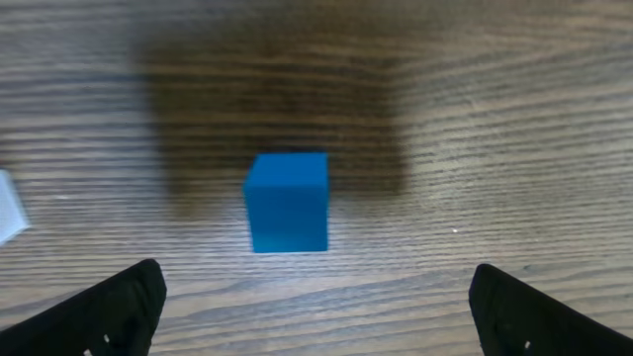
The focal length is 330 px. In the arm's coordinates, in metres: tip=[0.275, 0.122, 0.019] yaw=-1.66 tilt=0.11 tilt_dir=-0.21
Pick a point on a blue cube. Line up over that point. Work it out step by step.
Blue cube: pixel (288, 201)
Going straight down, the gripper lands at: (315, 262)
Gap right in the image ≈ -0.009 m
Gap up in the image ≈ 0.023 m
Image right, in the arm's axes = (cos(yaw), sin(yaw)) = (cos(-1.66), sin(-1.66)) = (-0.089, -0.996)
Image up, in the arm's axes = (-sin(yaw), cos(yaw)) = (0.996, -0.089)
Move = gap right × image right + gap up × image up = -0.009 × (-0.089, -0.996) + 0.023 × (0.996, -0.089) = (0.024, 0.007) m
Target = tip + move = (0.275, 0.122) + (0.024, 0.007) = (0.299, 0.129) m
Distance to move = √(0.024² + 0.007²) = 0.025 m
Lined up before moving (within 0.02 m)? 0.025 ≥ 0.02, so no
